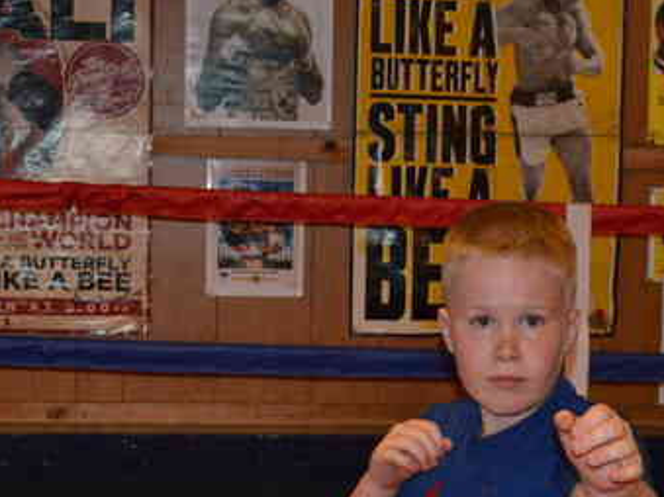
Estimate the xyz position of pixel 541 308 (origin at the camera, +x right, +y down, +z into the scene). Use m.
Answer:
(0.23, 0.07, 1.28)

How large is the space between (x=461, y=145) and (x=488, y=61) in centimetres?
22

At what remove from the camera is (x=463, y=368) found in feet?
4.35

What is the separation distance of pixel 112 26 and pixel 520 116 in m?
1.01

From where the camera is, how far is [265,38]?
296 centimetres

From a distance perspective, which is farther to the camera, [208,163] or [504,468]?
[208,163]

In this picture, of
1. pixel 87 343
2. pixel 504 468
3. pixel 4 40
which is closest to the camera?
pixel 504 468

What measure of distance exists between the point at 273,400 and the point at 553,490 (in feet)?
5.69

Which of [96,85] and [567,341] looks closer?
[567,341]

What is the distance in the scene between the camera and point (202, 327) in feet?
9.78

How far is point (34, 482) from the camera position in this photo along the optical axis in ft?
8.90

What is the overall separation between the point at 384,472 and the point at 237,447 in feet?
4.82

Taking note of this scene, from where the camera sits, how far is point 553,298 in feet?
4.21

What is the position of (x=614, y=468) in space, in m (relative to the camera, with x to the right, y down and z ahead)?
(0.27, 0.22, 1.12)

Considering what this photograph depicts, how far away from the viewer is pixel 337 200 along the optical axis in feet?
7.66

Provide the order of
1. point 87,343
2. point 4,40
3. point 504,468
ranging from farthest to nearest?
1. point 4,40
2. point 87,343
3. point 504,468

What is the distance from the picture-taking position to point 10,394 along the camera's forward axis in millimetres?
2945

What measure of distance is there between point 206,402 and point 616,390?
3.37 ft

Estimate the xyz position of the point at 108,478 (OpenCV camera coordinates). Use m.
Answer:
(-0.50, 0.52, 2.72)

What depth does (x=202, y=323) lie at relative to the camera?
9.78 ft

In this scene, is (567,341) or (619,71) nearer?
(567,341)

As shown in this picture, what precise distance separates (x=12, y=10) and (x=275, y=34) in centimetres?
61

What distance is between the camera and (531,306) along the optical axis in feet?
4.19
